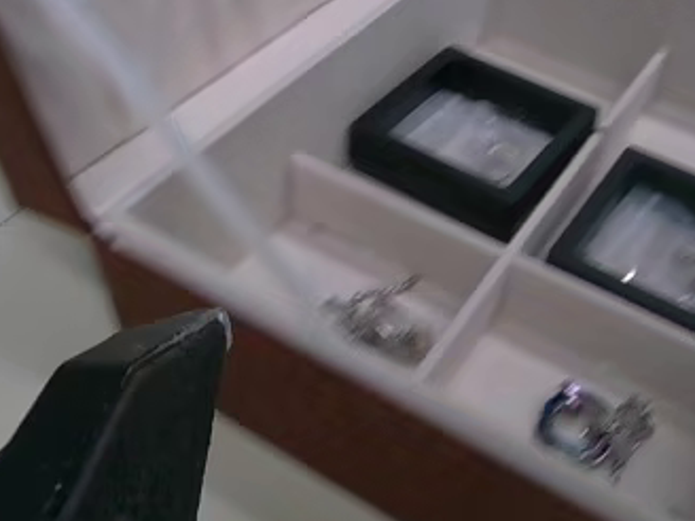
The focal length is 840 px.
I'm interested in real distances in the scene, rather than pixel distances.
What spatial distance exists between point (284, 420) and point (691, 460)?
114 mm

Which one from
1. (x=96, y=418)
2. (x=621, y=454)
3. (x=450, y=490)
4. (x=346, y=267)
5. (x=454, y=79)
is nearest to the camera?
(x=96, y=418)

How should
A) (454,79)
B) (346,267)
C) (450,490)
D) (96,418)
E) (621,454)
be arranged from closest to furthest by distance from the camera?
(96,418)
(450,490)
(621,454)
(346,267)
(454,79)

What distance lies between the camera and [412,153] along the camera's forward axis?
28.7 centimetres

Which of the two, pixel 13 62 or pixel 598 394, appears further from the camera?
pixel 598 394

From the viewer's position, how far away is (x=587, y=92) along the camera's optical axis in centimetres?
34.2

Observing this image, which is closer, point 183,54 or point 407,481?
point 407,481

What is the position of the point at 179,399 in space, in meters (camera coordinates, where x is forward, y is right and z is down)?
(0.087, -0.017, 0.014)

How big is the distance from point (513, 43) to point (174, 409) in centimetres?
30.5

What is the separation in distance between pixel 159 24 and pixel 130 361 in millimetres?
182

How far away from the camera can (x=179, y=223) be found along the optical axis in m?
0.238

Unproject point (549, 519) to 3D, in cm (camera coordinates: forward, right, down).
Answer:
(17.2, 4.3, 5.5)

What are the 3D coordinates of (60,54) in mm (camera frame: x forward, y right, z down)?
(221, -72, -53)

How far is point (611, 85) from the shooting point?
1.111ft

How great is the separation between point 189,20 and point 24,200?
0.235ft

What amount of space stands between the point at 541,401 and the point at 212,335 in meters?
0.162

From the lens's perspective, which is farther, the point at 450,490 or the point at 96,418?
the point at 450,490

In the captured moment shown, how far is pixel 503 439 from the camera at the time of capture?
6.72 inches

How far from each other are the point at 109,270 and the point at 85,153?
0.034m

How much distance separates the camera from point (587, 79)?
0.343m

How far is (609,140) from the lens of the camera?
297 mm

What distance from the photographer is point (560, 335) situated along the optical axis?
0.804 feet

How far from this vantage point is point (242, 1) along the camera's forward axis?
265 mm
